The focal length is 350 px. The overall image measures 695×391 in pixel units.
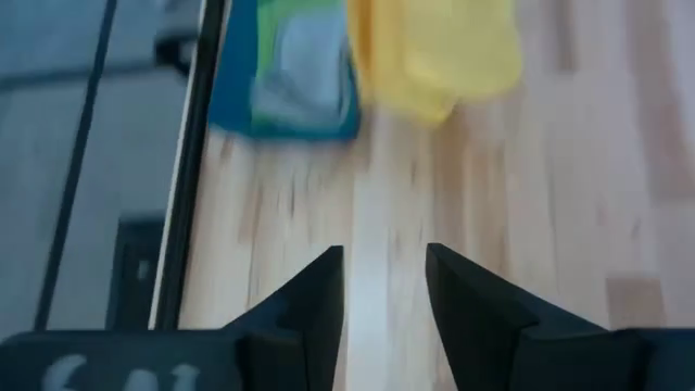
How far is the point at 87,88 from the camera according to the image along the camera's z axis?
1.844 m

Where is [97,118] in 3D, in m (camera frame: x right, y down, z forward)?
(-1.291, -0.409, 1.771)

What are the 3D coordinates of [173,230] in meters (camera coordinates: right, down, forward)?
(-0.238, 0.042, 0.469)

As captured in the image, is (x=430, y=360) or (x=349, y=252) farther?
(x=349, y=252)

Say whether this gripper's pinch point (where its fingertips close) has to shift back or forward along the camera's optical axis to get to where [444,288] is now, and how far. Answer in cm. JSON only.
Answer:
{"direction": "back", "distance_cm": 2.1}

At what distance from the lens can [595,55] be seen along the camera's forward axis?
15.75 inches

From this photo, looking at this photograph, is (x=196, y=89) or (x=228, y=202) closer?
(x=228, y=202)

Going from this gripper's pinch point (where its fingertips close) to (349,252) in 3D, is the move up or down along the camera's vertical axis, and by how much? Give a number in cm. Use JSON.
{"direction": "down", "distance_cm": 4.4}

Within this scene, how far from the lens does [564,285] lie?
1.162ft

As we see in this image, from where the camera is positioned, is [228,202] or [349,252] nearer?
[349,252]

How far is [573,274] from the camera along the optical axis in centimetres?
35.4

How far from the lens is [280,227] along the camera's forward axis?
0.447 metres

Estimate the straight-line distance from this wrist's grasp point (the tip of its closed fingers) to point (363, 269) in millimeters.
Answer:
306

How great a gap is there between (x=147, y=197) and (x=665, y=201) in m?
1.736

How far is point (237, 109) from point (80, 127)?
182.6cm

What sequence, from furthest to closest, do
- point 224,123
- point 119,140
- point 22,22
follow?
point 22,22
point 119,140
point 224,123

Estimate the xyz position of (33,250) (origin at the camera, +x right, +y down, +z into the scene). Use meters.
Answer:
(-1.520, 0.244, 1.664)

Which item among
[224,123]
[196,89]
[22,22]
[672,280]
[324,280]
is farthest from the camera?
[22,22]

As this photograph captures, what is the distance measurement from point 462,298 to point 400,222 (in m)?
0.334

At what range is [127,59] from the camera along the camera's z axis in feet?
5.982

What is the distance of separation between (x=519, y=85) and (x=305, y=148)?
273mm

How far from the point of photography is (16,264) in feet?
5.468

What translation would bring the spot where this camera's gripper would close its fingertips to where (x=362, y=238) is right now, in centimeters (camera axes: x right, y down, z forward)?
(0.3, 2.7, 30.8)

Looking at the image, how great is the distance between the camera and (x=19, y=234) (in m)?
1.711

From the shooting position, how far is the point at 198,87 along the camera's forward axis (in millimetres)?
519

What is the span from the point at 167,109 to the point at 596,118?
1.753 metres

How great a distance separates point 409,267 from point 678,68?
0.360 m
